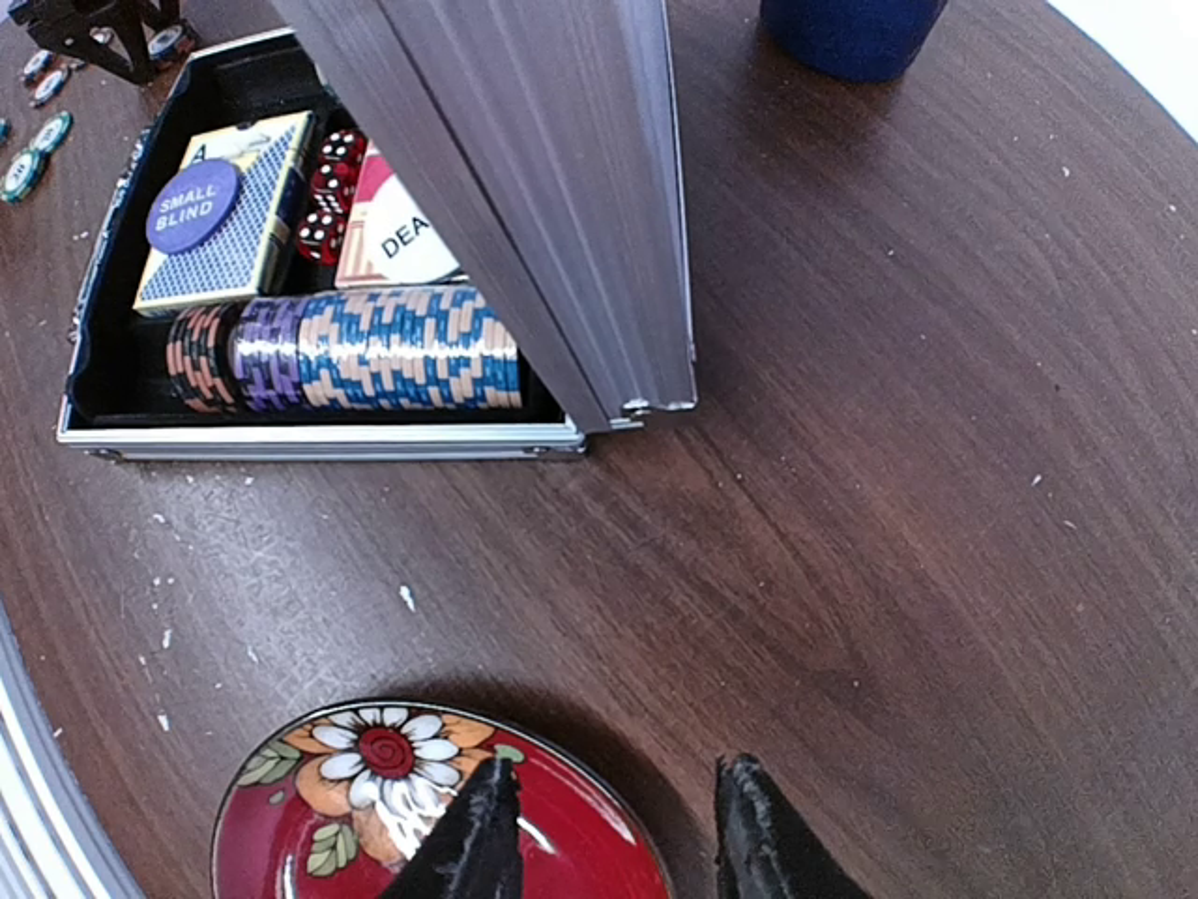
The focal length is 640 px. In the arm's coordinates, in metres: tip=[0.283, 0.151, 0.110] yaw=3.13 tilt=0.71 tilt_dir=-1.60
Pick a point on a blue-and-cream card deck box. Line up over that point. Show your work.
Blue-and-cream card deck box: pixel (234, 263)
Where the gripper would land: (614, 713)
Offset right in the picture ≈ -0.140 m
Offset up in the picture ≈ 0.152 m
Picture right, in the arm's axes = (cos(yaw), sin(yaw)) = (cos(3.13), sin(3.13)) = (-1.000, 0.012)
Picture up, in the arm's axes = (-sin(yaw), cos(yaw)) = (-0.012, -1.000)
Move = offset right × picture right + offset up × picture up = -0.140 × (-1.000, 0.012) + 0.152 × (-0.012, -1.000) = (0.138, -0.154) m
Goal = tip + move = (0.283, 0.151) + (0.138, -0.154) = (0.421, -0.003) m
Distance to move = √(0.138² + (-0.154)²) = 0.207 m
Lined up already (within 0.02 m)? 0.207 ≥ 0.02, so no
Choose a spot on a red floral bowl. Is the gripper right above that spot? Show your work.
Red floral bowl: pixel (339, 796)
Where the gripper would land: (614, 713)
Offset right in the picture ≈ -0.090 m
Offset up in the picture ≈ -0.031 m
Picture right, in the arm's axes = (cos(yaw), sin(yaw)) = (cos(3.13), sin(3.13)) = (-1.000, 0.012)
Picture up, in the arm's axes = (-sin(yaw), cos(yaw)) = (-0.012, -1.000)
Move = offset right × picture right + offset up × picture up = -0.090 × (-1.000, 0.012) + (-0.031) × (-0.012, -1.000) = (0.090, 0.030) m
Goal = tip + move = (0.283, 0.151) + (0.090, 0.030) = (0.373, 0.181) m
Distance to move = √(0.090² + 0.030²) = 0.095 m
Lined up (within 0.02 m)? 0.095 ≥ 0.02, so no
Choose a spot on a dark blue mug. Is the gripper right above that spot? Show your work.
Dark blue mug: pixel (850, 38)
Where the gripper would land: (614, 713)
Offset right in the picture ≈ 0.109 m
Offset up in the picture ≈ 0.261 m
Picture right, in the arm's axes = (cos(yaw), sin(yaw)) = (cos(3.13), sin(3.13)) = (-1.000, 0.012)
Picture up, in the arm's axes = (-sin(yaw), cos(yaw)) = (-0.012, -1.000)
Move = offset right × picture right + offset up × picture up = 0.109 × (-1.000, 0.012) + 0.261 × (-0.012, -1.000) = (-0.112, -0.260) m
Goal = tip + move = (0.283, 0.151) + (-0.112, -0.260) = (0.171, -0.109) m
Distance to move = √((-0.112)² + (-0.260)²) = 0.283 m
Lined up (within 0.02 m)? 0.283 ≥ 0.02, so no
